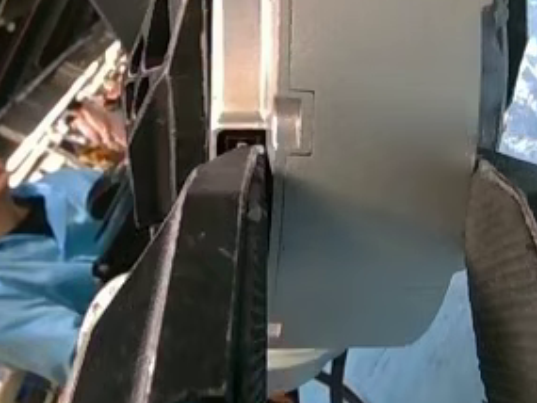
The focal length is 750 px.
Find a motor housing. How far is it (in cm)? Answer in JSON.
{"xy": [372, 44], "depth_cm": 8.9}
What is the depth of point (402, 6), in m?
0.09
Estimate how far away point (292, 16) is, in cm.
9.0
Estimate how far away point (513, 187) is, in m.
0.08
